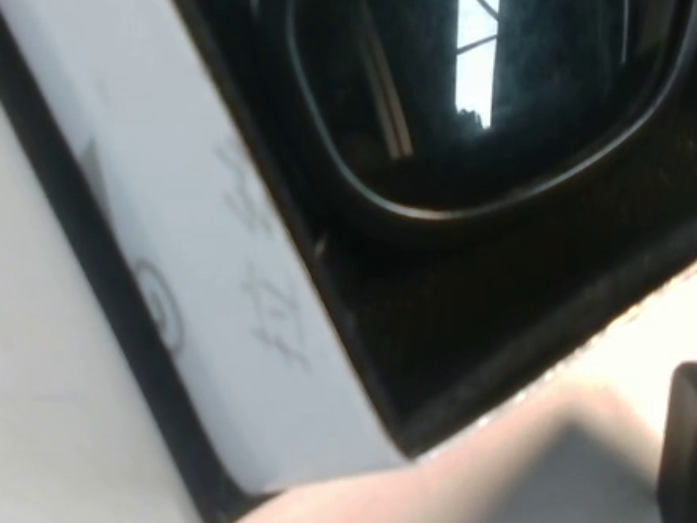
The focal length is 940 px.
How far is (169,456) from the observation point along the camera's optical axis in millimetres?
107

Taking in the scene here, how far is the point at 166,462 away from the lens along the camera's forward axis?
10.7cm

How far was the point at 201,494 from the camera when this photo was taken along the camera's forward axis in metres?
0.10

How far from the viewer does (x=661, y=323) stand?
0.12 meters

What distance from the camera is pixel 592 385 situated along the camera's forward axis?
0.413 ft

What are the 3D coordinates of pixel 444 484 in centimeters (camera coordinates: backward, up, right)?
(-11.5, -2.7, 1.2)

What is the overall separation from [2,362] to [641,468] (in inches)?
3.18

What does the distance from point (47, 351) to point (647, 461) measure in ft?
0.25

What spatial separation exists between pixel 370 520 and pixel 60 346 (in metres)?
0.04

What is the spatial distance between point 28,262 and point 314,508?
42 mm

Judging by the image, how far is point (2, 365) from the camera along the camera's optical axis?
103 millimetres

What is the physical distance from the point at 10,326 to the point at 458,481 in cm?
5.5

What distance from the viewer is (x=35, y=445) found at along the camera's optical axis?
10.2 centimetres

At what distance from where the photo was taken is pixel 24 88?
108mm

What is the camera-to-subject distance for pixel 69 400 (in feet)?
0.34

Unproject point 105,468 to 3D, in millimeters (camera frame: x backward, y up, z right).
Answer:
(-104, -22, -26)

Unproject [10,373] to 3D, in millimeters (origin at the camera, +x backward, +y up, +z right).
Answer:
(-103, -12, -36)

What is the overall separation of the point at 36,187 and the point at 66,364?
0.02 meters
